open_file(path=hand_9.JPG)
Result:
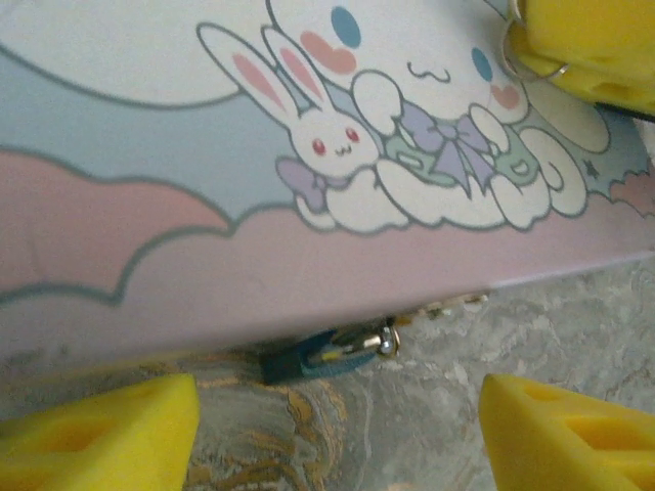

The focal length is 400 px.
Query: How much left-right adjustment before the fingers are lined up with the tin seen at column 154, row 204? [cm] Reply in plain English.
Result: Centering the tool tip on the tin seen at column 154, row 204 calls for a sideways translation of 1.9 cm to the left.
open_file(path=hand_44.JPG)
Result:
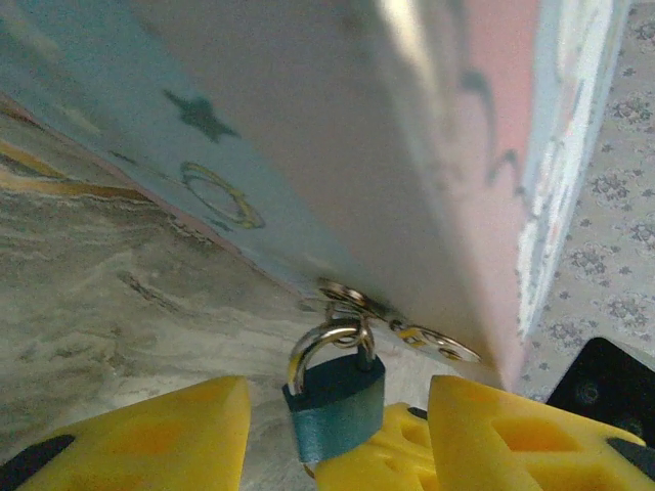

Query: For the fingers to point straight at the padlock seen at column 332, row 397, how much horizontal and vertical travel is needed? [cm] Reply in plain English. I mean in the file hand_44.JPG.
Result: The sideways and vertical offset from the gripper's axis to the padlock seen at column 332, row 397 is 0.1 cm to the left and 0.4 cm down.
